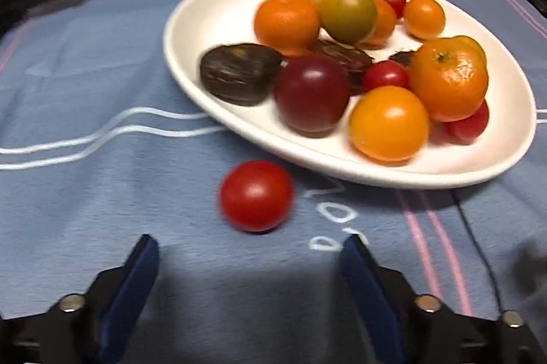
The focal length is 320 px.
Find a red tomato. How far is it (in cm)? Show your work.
Position in the image: (258, 191)
Edge pixels: (218, 196), (292, 196)
Size in pixels = 292 - 218 = 74 px
True size ≈ 3.0 cm
Depth = focal length · true size / size in pixels = 320 · 3.0 / 74 = 13.0 cm
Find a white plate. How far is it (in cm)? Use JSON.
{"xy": [217, 14], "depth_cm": 22.7}
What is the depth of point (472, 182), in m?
0.108
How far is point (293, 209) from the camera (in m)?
0.142
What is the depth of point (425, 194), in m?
0.145
